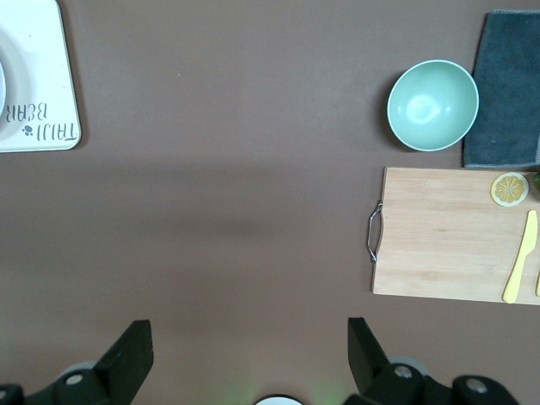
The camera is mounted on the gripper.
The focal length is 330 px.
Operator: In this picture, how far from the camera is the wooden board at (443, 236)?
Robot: 22.8 inches
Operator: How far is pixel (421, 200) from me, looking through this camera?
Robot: 22.4 inches
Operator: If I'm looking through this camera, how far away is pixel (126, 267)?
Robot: 26.1 inches
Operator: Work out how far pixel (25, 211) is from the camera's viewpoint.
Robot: 25.8 inches
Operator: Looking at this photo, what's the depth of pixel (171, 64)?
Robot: 22.4 inches
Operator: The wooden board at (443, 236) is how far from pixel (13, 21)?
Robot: 32.9 inches
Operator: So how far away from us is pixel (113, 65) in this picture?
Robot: 22.8 inches
